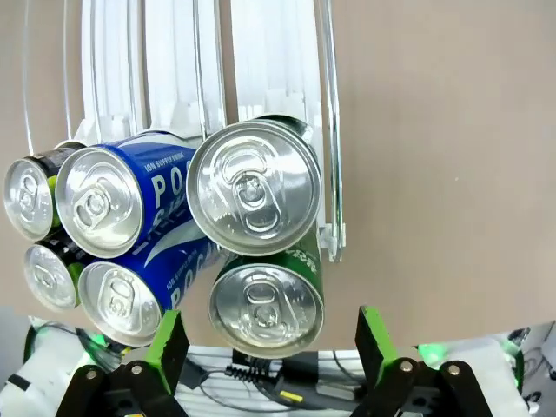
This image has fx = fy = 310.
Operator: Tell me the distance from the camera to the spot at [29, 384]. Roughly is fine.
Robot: 38 centimeters
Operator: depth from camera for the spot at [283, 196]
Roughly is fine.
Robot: 11 centimeters
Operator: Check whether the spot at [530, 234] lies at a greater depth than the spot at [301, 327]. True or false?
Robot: True
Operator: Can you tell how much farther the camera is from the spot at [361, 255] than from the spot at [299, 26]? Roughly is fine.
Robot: 6 centimeters
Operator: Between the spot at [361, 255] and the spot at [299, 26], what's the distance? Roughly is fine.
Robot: 20 centimeters
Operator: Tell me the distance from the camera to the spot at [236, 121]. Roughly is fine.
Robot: 24 centimeters
